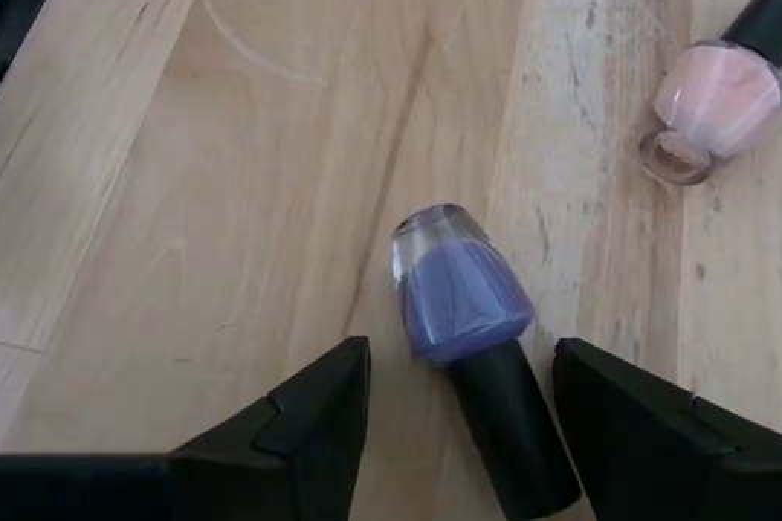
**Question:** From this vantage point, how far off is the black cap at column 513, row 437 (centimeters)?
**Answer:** around 9.2 cm

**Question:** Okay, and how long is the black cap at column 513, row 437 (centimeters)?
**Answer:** around 3.2 cm

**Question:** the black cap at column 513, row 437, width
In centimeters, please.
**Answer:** around 1.5 cm

